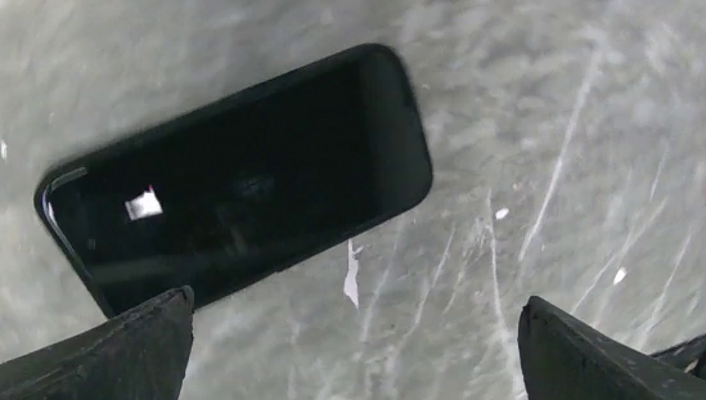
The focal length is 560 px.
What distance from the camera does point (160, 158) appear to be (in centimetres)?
21.8

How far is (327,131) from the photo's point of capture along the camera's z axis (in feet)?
0.784

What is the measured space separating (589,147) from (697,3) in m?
0.094

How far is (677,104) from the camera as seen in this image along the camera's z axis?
1.011 ft

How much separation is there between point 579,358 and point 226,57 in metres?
0.173

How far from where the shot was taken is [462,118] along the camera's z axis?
0.264 m

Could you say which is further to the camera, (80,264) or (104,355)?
(80,264)

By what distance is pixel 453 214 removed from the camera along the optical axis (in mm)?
278

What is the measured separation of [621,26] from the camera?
0.280 meters

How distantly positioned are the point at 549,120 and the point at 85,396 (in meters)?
0.249

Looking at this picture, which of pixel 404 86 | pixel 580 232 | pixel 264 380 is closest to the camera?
pixel 404 86

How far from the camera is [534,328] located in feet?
0.430

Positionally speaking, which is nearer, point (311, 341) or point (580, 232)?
point (311, 341)

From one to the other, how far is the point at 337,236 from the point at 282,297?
0.129 ft

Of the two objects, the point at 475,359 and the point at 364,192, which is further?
the point at 475,359

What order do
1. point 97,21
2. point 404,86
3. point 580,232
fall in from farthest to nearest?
point 580,232
point 404,86
point 97,21

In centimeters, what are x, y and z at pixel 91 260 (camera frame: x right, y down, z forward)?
(-10.1, 2.4, 21.7)

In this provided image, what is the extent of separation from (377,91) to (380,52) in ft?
0.054

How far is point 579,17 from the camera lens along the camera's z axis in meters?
0.269

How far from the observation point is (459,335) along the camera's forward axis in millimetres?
303

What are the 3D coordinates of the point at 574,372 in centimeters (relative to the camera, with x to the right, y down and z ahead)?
(4.3, 3.4, 10.4)

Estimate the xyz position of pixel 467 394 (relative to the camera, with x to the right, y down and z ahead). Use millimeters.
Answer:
(68, 115, 319)

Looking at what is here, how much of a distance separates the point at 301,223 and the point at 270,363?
0.243ft
